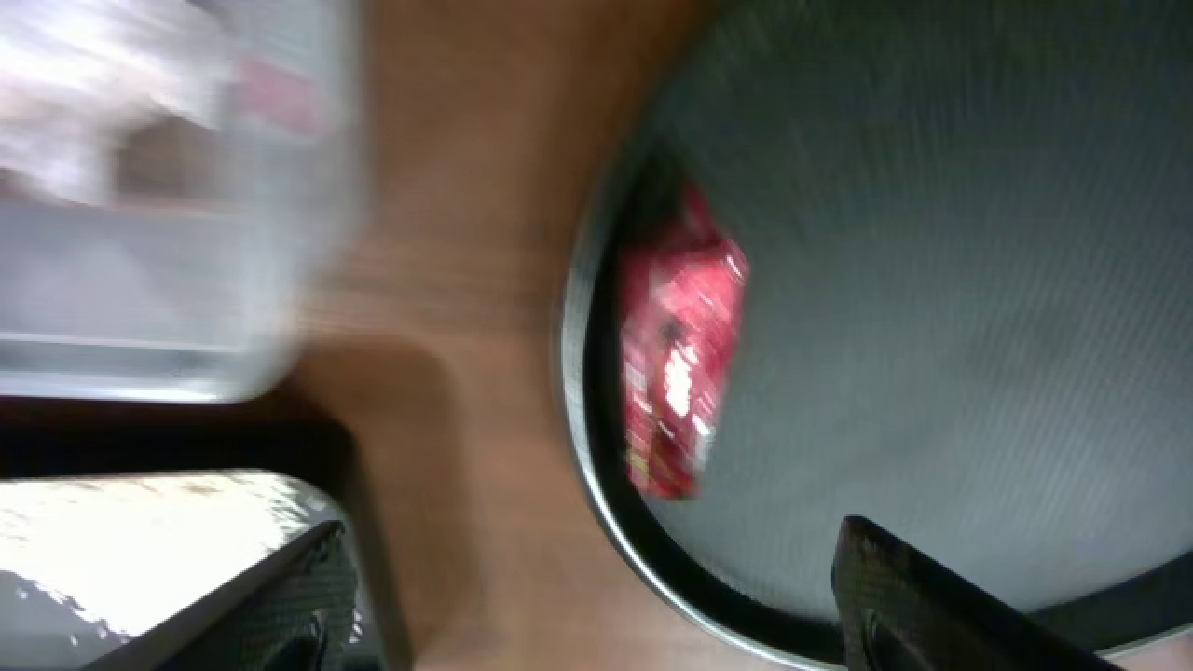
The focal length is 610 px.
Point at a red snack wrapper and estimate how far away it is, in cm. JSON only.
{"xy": [685, 273], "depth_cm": 18.1}
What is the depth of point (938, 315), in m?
0.23
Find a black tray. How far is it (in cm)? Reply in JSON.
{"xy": [934, 148], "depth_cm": 19.8}
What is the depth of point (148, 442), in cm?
25.0
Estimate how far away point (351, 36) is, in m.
0.18
